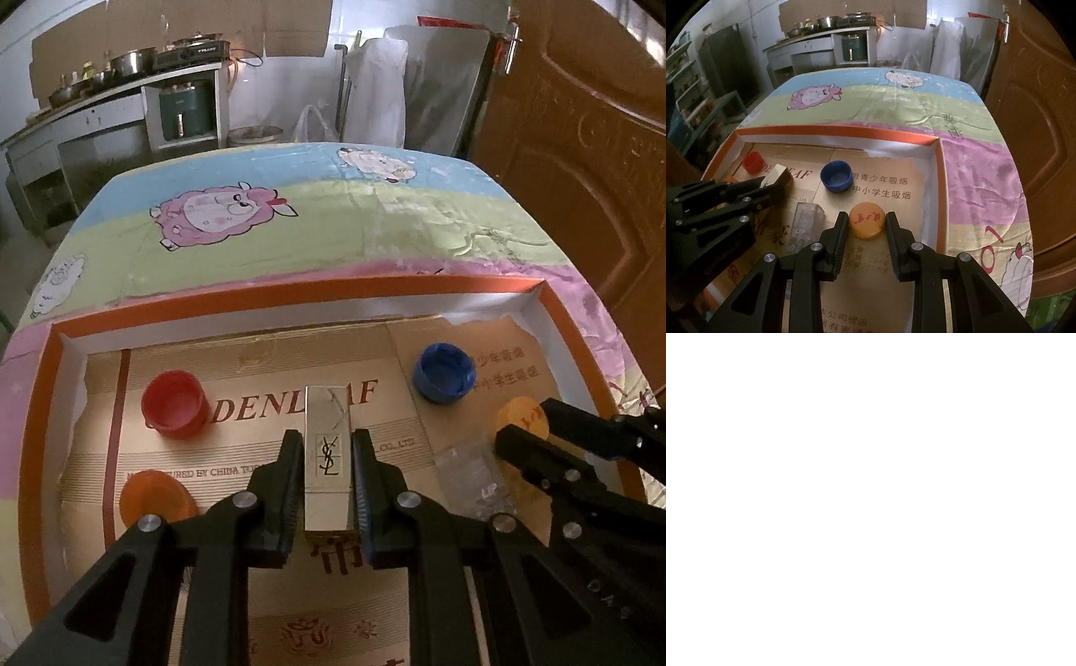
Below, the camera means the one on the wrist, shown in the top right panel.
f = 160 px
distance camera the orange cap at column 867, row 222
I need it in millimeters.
approximately 116mm
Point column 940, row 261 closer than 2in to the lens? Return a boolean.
false
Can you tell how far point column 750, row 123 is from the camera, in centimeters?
approximately 25.0cm
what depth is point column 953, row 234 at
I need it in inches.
approximately 4.7in
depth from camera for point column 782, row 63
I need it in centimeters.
approximately 121.7cm
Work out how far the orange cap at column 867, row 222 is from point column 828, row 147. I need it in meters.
approximately 0.105m
